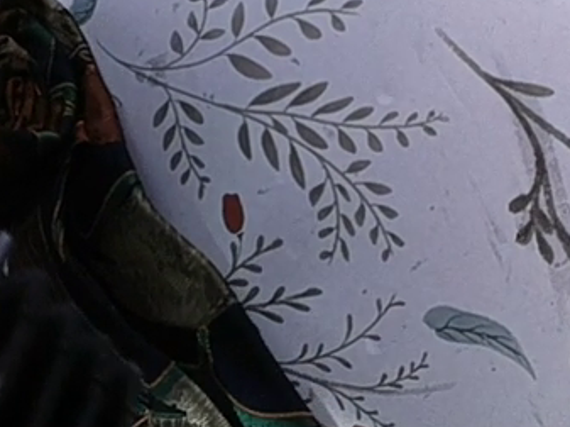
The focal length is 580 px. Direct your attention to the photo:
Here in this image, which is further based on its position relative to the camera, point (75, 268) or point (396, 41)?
point (75, 268)

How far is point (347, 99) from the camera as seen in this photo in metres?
0.12

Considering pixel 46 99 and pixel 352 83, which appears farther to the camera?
pixel 46 99

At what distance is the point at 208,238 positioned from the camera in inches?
5.52

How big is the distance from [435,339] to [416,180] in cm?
3.2

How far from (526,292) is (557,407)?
0.02 m

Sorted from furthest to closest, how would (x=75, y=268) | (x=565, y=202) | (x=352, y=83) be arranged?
(x=75, y=268), (x=352, y=83), (x=565, y=202)

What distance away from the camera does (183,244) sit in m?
0.14

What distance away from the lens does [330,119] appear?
0.408 ft

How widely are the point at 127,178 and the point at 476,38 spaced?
0.297 feet

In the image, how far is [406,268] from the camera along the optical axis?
0.380 feet

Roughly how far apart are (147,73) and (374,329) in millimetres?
89

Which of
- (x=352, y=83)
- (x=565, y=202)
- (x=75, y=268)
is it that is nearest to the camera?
(x=565, y=202)

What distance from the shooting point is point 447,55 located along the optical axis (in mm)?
111

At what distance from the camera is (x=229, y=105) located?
0.14 metres

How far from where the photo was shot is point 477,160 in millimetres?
109

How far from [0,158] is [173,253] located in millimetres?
48

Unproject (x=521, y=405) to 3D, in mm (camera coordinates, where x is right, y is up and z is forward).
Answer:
(47, -36, 103)

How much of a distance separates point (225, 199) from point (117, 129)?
0.04 m

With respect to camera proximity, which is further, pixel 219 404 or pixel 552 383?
pixel 219 404

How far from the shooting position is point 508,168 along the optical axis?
106 millimetres

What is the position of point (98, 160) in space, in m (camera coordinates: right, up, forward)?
(-0.049, 0.014, 0.147)

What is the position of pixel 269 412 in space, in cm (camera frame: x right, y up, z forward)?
(-0.3, -4.5, 12.5)
